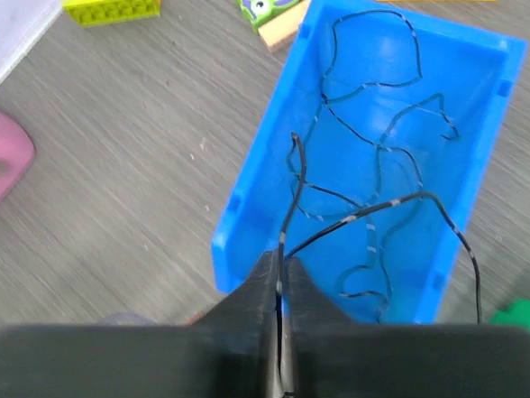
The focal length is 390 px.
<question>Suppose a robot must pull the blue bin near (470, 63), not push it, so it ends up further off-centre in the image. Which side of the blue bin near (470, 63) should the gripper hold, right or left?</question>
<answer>right</answer>
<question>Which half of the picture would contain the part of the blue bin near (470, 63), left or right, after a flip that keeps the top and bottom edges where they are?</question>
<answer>left</answer>
